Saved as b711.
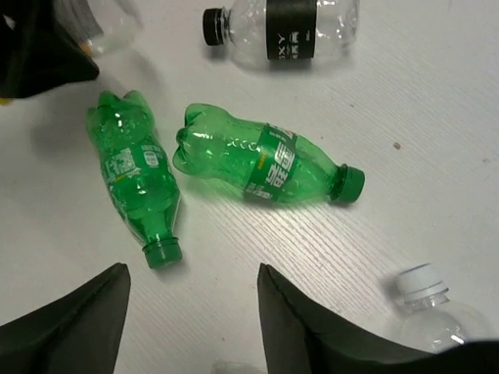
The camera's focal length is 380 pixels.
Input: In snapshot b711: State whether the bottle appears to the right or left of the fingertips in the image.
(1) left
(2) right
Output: (1) left
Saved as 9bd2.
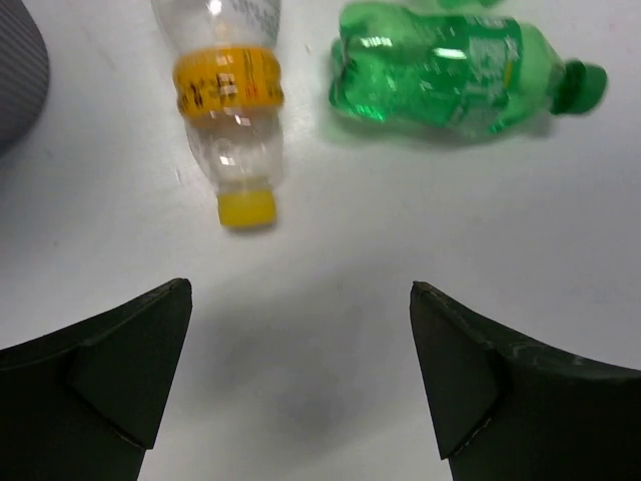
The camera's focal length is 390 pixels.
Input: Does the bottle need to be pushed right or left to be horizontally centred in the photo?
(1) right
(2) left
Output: (2) left
